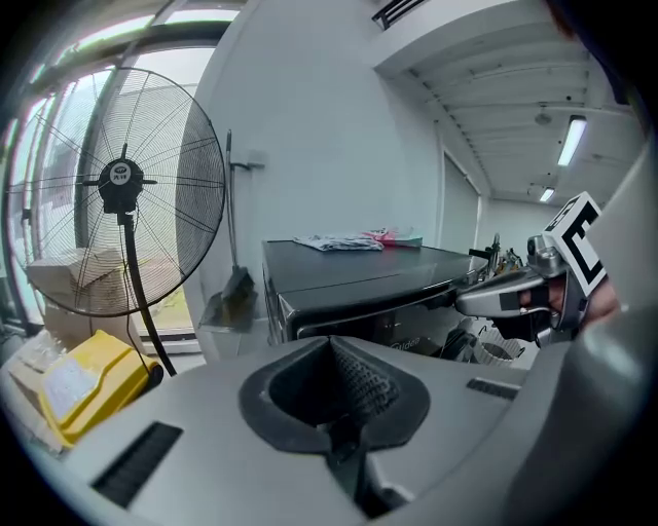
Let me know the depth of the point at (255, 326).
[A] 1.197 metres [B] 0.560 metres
B
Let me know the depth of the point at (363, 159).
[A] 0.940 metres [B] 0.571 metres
A
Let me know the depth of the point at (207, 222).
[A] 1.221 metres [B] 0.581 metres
B
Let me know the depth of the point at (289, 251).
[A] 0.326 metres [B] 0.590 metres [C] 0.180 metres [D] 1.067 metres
A
